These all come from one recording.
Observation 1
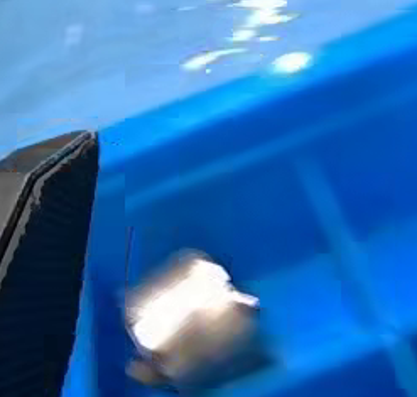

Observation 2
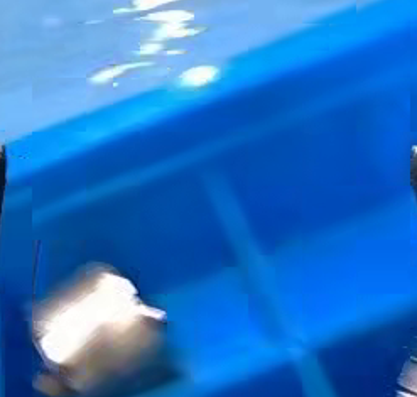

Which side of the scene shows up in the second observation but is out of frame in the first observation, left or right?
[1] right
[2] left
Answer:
[1] right
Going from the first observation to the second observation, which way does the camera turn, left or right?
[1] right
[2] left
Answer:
[1] right
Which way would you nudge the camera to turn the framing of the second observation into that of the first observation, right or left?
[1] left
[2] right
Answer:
[1] left
